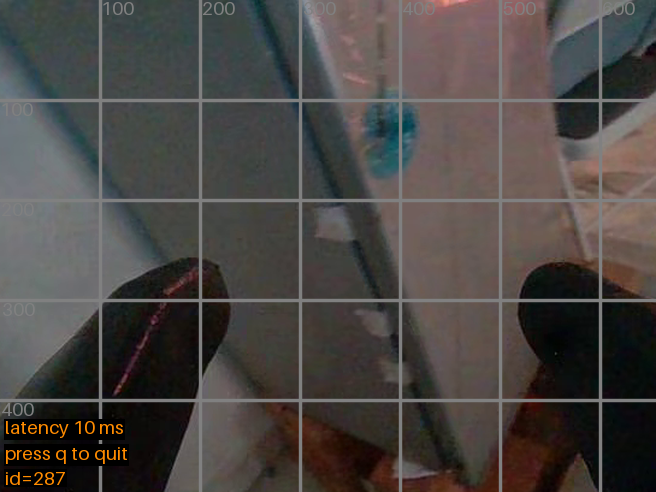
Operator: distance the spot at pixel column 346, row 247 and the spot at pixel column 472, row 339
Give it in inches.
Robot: About 8.7 inches, straight-line.
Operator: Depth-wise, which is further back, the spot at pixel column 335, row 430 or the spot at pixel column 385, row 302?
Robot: The spot at pixel column 335, row 430 lies farther out.
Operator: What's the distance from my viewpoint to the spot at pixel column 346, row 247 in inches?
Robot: Maybe 16.6 inches.
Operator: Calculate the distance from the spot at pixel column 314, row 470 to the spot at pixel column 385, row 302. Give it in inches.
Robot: Roughly 24.4 inches in a straight line.
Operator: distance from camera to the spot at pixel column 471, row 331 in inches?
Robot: 21.3 inches, roughly.
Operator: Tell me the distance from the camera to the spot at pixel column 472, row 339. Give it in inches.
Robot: I'd estimate 21.5 inches.
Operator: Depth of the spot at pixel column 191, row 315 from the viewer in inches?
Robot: Approximately 3.3 inches.
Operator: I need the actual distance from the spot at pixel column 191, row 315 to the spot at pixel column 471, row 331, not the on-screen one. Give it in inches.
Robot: roughly 19.7 inches
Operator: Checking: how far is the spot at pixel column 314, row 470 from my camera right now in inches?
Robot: Approximately 36.7 inches.
